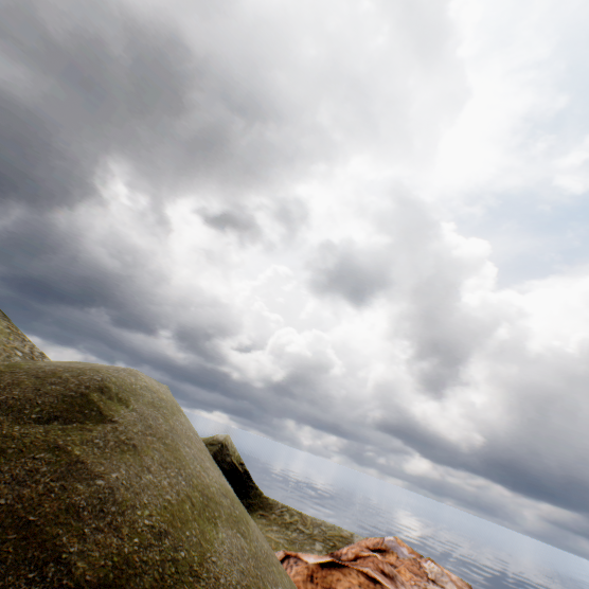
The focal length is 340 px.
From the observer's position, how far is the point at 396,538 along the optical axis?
2254 centimetres

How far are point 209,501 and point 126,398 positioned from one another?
3.00 meters

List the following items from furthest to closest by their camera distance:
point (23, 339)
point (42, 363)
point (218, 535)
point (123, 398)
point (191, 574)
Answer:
point (23, 339)
point (42, 363)
point (123, 398)
point (218, 535)
point (191, 574)

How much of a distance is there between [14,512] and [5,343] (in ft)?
120

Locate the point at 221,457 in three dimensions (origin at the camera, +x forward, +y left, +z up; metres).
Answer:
(27.44, 5.93, -13.20)

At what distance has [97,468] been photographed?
5.73 metres

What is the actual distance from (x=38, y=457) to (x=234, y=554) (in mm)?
3972

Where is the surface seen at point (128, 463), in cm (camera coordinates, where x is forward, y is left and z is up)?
(625, 309, -315)

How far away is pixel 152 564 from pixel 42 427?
3.22 m

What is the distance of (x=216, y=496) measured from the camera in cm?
775

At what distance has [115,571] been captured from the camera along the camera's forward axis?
15.0 feet

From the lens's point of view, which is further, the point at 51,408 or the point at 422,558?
the point at 422,558

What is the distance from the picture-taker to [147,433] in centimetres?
740

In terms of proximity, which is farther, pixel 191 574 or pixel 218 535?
pixel 218 535

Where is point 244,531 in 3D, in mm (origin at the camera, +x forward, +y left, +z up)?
(7735, 1160, -5374)

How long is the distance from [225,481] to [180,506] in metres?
3.87

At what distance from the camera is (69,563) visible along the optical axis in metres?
4.35

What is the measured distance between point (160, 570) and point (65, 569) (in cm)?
132

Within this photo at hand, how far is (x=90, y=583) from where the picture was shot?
4.28m

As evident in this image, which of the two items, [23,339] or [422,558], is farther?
[23,339]

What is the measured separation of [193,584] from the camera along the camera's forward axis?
524cm

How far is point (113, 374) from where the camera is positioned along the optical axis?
29.2ft

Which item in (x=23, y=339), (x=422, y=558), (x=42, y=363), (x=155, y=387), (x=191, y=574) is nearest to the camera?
(x=191, y=574)
